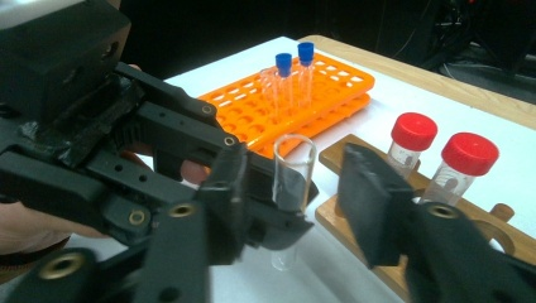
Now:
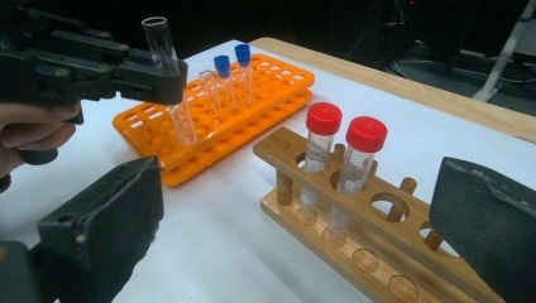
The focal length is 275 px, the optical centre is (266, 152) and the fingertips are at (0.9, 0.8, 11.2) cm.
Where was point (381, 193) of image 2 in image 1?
[473, 221]
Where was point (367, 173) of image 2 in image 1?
[457, 196]
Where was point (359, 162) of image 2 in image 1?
[443, 181]
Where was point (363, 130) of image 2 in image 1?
[468, 149]
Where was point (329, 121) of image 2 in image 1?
[422, 135]
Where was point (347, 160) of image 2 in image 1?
[433, 180]
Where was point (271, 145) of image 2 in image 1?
[338, 154]
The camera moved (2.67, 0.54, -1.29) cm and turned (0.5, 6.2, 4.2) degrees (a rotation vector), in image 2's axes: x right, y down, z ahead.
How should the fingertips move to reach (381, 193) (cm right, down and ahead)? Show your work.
In image 1: (473, 221)
Lens distortion: small
Corrected for the turn = (473, 221) rotated by (-0.5, -6.2, -4.2) degrees = (434, 205)
Shift in x = 434 - 381 = 53 px
Pixels from centre = 434 - 266 = 168 px
Depth = (focal length · move right - pixels from centre · move ahead) / shift = (275 · 2.67 - 168 · (-1.29)) / 53 = (734.25 - (-216.72)) / 53 = 950.97 / 53 = 17.9 cm
Right of the camera = (x - centre x) · depth / focal length = (381 - 266) · 17.9 / 275 = 7.5 cm
Down from the camera = (y - centre y) · depth / focal length = (193 - 152) · 17.9 / 275 = 2.7 cm
Offset = (right, down, depth) - fingertips = (7.5, 2.7, 17.9) - (0.9, 0.8, 11.2) = (6.6, 1.9, 6.7) cm
Would closing now pinch that exact spot? no
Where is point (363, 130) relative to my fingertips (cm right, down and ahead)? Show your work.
In image 1: (468, 149)
Lens distortion: small
Corrected for the turn = (468, 149) rotated by (-0.5, -6.2, -4.2) degrees = (425, 139)
Shift in x = 425 - 363 = 62 px
Pixels from centre = 425 - 266 = 159 px
Depth = (focal length · move right - pixels from centre · move ahead) / shift = (275 · 2.67 - 159 · (-1.29)) / 62 = (734.25 - (-205.11)) / 62 = 939.36 / 62 = 15.2 cm
Right of the camera = (x - centre x) · depth / focal length = (363 - 266) · 15.2 / 275 = 5.4 cm
Down from the camera = (y - centre y) · depth / focal length = (130 - 152) · 15.2 / 275 = -1.2 cm
Offset = (right, down, depth) - fingertips = (5.4, -1.2, 15.2) - (0.9, 0.8, 11.2) = (4.5, -2.0, 4.0) cm
Would closing now pinch that exact spot? no
